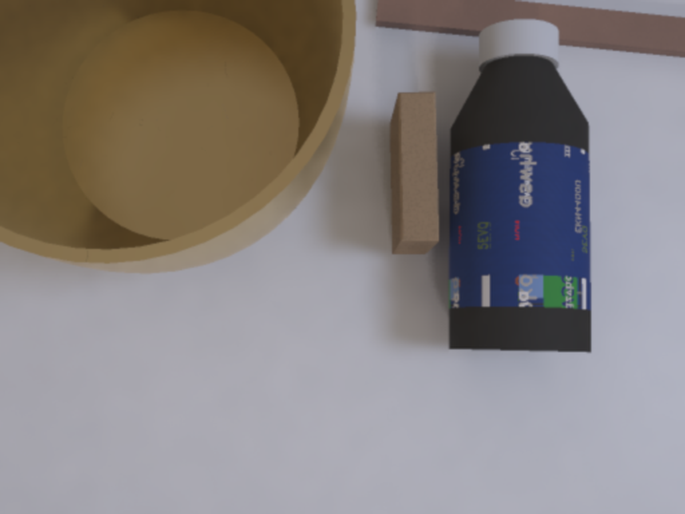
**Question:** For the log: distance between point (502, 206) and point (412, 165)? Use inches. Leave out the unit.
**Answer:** 1.4

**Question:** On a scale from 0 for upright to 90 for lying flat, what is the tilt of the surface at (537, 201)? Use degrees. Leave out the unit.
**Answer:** 89

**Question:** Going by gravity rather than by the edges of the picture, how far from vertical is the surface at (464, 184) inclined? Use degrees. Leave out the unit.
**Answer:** 28

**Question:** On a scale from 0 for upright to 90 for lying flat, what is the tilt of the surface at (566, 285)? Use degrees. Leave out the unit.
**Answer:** 64

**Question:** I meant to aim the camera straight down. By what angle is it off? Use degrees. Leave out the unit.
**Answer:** 6

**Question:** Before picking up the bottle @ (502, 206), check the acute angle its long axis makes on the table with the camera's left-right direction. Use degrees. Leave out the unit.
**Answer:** 89

